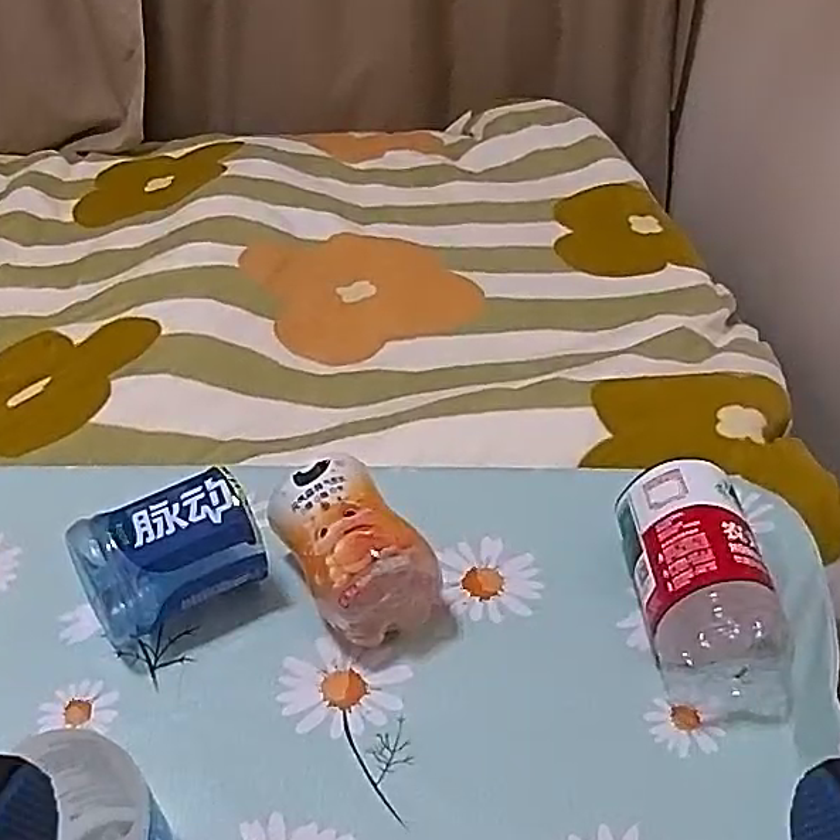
[request] If the arm must approach the red-label bottle at x=701, y=582 from the side without crossing over the orange bottle at x=357, y=557 in the image, should it come from the left or right?
[reply] right
[request] If the orange bottle at x=357, y=557 slid into the red-label bottle at x=701, y=582, which way would the red-label bottle at x=701, y=582 get knocked from the camera's view, left or right?
[reply] right
